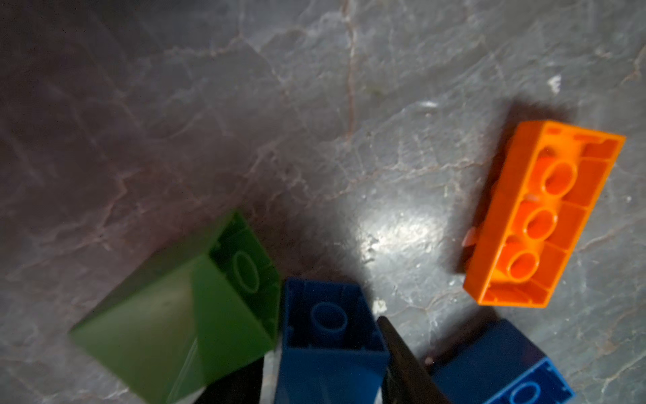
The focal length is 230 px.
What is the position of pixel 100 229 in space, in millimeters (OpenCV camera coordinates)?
(-76, 9, 78)

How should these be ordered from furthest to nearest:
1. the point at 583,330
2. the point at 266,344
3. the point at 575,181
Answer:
the point at 583,330 > the point at 575,181 > the point at 266,344

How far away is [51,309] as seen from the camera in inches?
3.32

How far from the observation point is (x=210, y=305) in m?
0.055

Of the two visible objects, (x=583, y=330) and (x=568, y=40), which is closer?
(x=568, y=40)

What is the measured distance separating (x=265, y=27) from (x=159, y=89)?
1.43 inches

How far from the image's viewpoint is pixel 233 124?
0.243ft

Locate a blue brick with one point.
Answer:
(328, 336)

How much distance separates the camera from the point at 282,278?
0.091 m

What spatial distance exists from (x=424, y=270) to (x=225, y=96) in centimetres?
9.9

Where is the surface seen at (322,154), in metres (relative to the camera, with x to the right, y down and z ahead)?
(0.001, -0.015, 0.080)

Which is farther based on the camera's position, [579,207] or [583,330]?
[583,330]

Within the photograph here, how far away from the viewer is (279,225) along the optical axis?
0.085m

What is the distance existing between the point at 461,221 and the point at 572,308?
84 mm

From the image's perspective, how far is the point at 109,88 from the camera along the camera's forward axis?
67 mm

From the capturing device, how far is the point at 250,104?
73mm

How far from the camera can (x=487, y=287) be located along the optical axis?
89 mm

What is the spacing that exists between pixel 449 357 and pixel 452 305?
30 mm
